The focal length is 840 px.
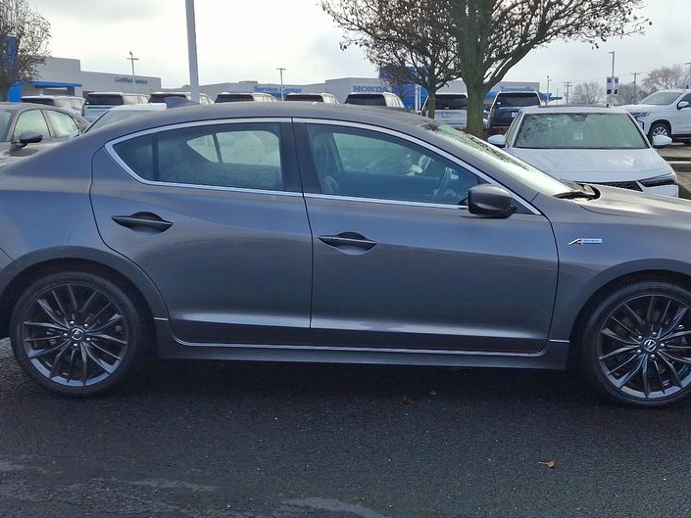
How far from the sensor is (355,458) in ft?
12.8

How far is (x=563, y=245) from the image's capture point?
169 inches

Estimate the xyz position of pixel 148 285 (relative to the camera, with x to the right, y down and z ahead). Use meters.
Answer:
(-1.05, 0.14, 4.47)

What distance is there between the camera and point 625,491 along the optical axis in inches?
140

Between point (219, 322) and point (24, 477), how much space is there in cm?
123

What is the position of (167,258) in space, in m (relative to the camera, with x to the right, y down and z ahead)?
(-0.95, -0.01, 4.45)

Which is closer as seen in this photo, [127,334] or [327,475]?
[327,475]

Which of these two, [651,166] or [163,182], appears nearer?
[163,182]

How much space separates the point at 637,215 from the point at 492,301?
2.97ft

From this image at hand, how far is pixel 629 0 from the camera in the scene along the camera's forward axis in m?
22.0

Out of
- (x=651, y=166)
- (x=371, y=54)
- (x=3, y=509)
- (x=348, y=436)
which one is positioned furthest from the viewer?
(x=371, y=54)

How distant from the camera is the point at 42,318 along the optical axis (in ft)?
15.0

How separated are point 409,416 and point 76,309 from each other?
6.17 feet

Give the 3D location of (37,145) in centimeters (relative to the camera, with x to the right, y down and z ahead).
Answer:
(-413, -153, 1119)

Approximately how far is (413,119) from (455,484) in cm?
217

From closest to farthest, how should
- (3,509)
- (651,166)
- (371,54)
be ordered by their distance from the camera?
(3,509) < (651,166) < (371,54)

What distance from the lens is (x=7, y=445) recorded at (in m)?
4.05

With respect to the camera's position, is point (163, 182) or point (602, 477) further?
point (163, 182)

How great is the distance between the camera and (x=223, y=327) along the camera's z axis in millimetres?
4488

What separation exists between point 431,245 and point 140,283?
5.11ft

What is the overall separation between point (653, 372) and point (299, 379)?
2.00 meters

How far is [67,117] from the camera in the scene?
490 inches

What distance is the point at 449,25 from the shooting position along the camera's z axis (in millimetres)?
22348
